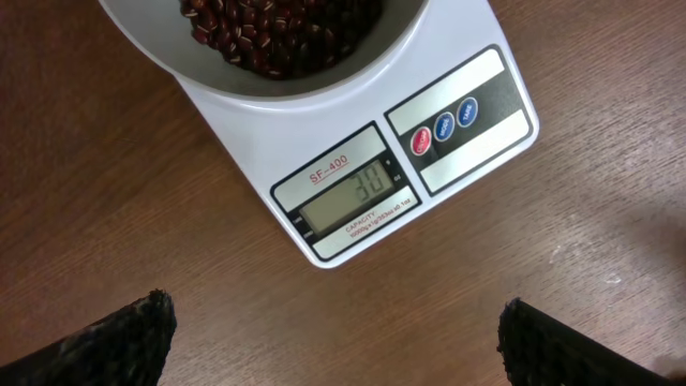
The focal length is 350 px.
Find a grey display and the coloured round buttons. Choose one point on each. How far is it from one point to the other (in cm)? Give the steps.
Grey display: at (356, 204), depth ≈ 19.7 cm
Coloured round buttons: at (443, 127), depth ≈ 18.9 cm
Difference across the image ≈ 6.3 cm
Depth difference = 19.7 − 18.9 = 0.8 cm
Total distance = √(difference across the image² + depth difference²) = √(6.3² + 0.8²) = 6.4 cm
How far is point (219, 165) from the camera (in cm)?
20.8
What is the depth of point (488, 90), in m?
0.185
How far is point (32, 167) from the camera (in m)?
0.204
